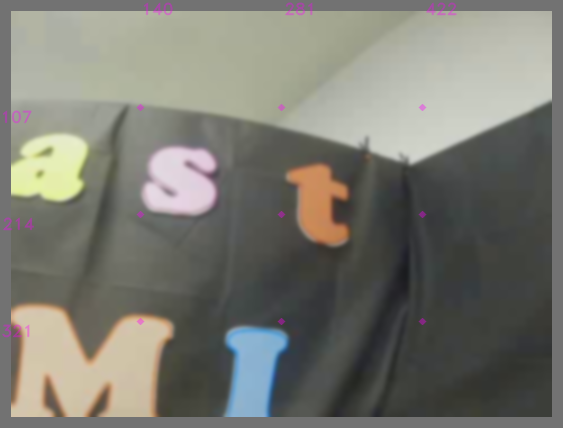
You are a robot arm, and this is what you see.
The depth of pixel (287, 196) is 40.3 inches.
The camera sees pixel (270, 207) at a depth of 38.6 inches.
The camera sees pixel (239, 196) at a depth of 37.8 inches.
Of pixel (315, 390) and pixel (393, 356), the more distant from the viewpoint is pixel (393, 356).
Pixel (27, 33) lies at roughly 51.0 inches from the camera.
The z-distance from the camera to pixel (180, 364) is 27.4 inches.
